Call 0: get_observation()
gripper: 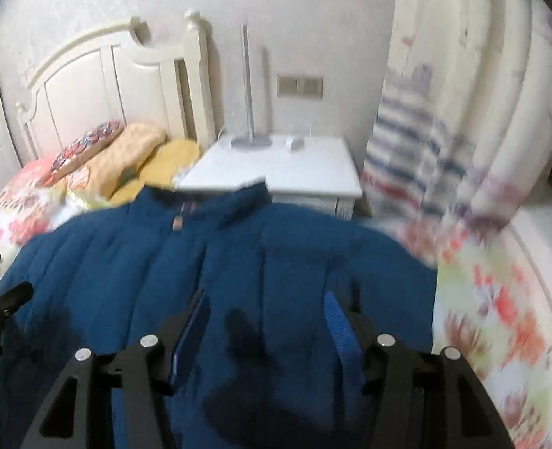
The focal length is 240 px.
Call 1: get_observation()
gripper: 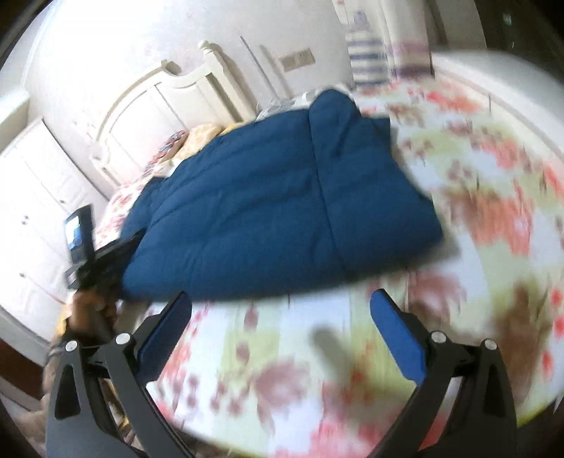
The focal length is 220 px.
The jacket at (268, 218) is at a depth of 17.5 cm.
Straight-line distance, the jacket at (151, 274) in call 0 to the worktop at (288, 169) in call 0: 56.5 cm.
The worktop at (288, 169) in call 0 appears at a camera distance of 70.8 cm.
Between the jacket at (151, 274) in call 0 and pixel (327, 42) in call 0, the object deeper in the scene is pixel (327, 42) in call 0.
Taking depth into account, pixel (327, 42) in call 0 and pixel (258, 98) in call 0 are 35.2 cm apart.
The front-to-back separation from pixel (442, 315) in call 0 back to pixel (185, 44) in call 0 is 47.4 cm.
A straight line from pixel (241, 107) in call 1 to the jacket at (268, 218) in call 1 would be 114.1 cm long.
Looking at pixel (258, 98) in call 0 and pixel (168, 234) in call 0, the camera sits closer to pixel (168, 234) in call 0.
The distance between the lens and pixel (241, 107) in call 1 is 106.6 cm.
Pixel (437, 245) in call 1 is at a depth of 14.0 cm.
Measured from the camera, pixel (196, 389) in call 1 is 14.5 cm away.
